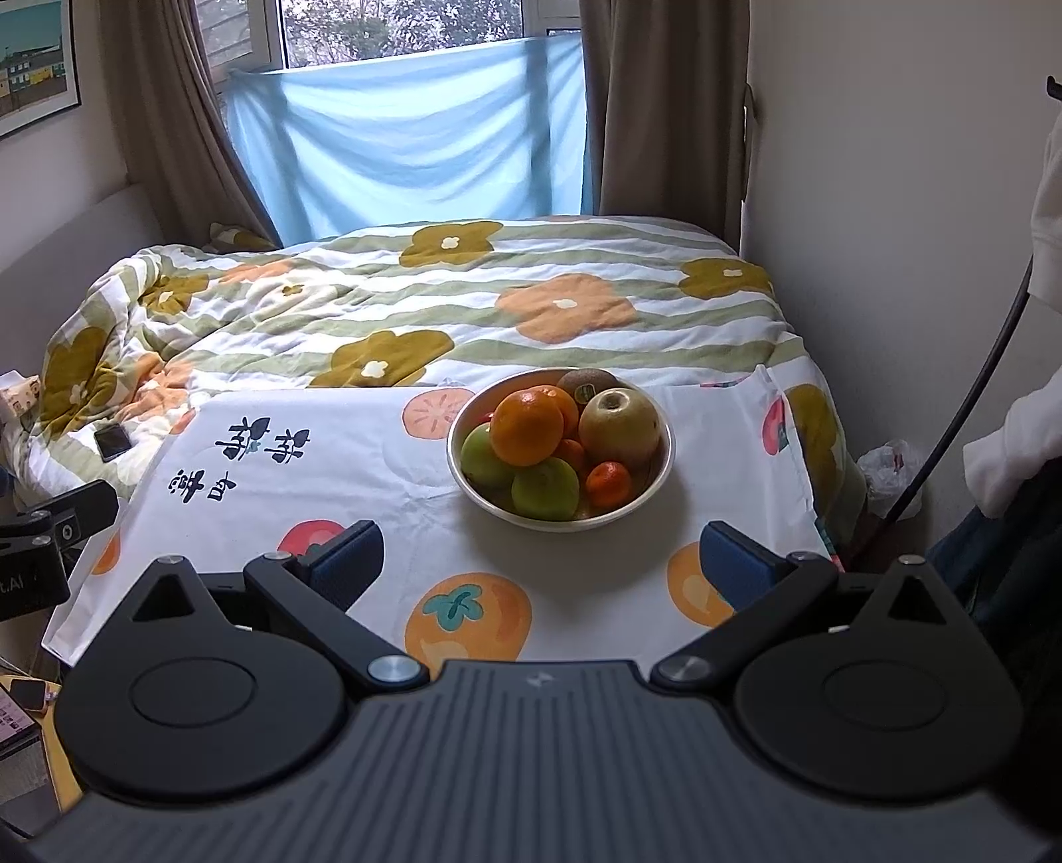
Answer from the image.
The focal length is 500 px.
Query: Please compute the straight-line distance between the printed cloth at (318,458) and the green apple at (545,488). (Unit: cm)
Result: 25.0 centimeters
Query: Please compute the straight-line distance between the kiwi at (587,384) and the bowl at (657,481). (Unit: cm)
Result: 12.5 centimeters
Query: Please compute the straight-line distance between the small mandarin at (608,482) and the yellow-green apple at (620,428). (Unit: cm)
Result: 4.8 centimeters
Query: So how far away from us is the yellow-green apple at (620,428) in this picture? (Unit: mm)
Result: 403 millimeters
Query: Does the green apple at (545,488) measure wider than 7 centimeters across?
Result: No
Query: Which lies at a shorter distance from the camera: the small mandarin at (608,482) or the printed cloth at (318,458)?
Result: The small mandarin
